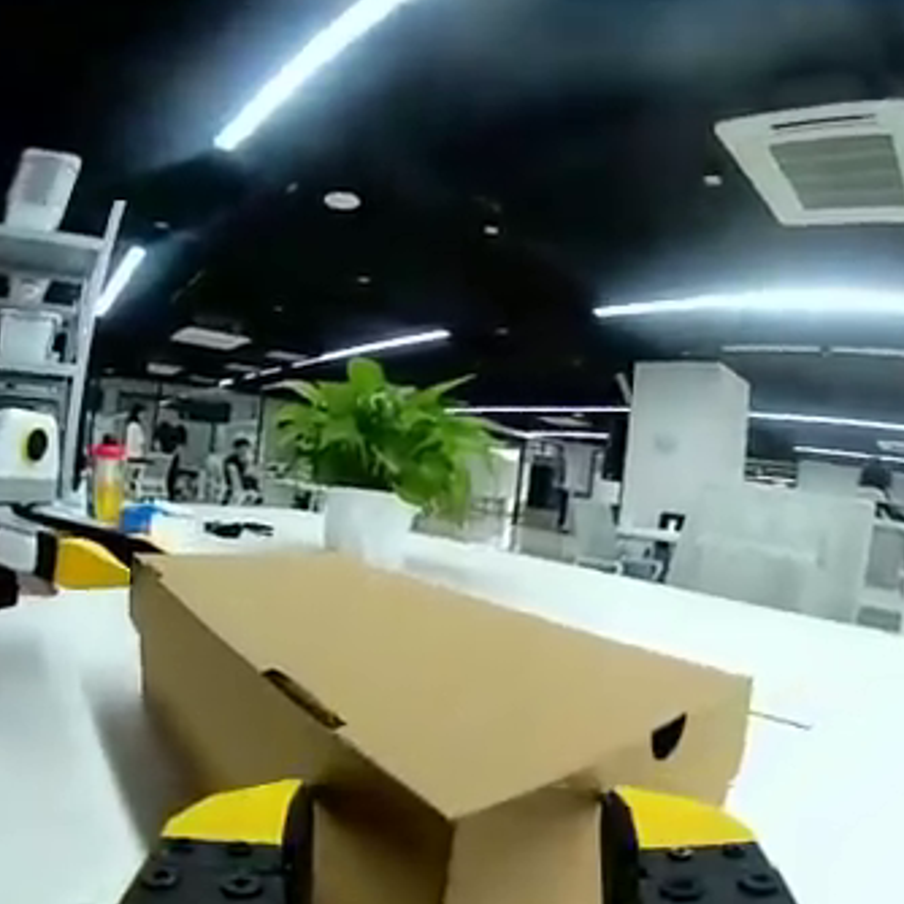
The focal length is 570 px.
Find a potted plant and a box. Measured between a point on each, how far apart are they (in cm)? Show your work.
Potted plant: pixel (393, 456), depth ≈ 85.6 cm
Box: pixel (458, 726), depth ≈ 12.5 cm
Difference in the image plane ≈ 17.9 cm
Depth difference = 85.6 - 12.5 = 73.1 cm
Straight-line distance = √(difference in the image plane² + depth difference²) = √(17.9² + 73.1²) = 75.3 cm
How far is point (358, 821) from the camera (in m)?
0.109
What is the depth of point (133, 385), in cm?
494.5
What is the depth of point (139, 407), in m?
4.964
